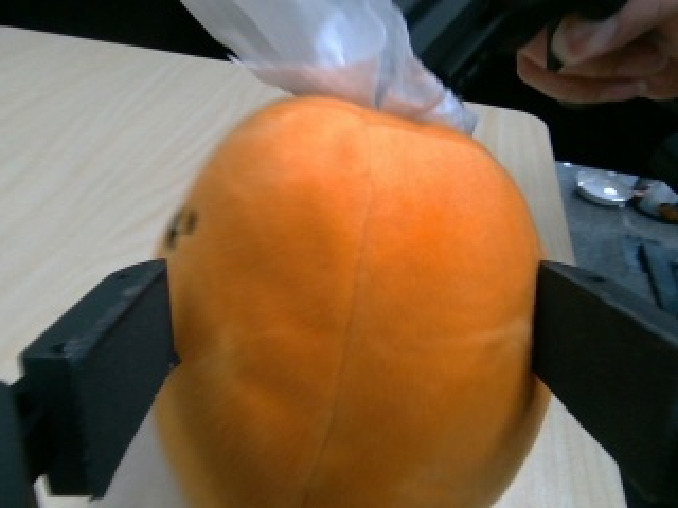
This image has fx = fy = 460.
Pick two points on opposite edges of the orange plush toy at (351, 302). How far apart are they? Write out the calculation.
Real size ≈ 7.1 cm
Endpoints: (172, 302), (532, 302)
Size in pixels = 532 - 172 = 360 px
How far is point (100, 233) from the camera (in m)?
0.262
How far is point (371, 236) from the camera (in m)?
0.077
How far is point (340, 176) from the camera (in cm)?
7.8
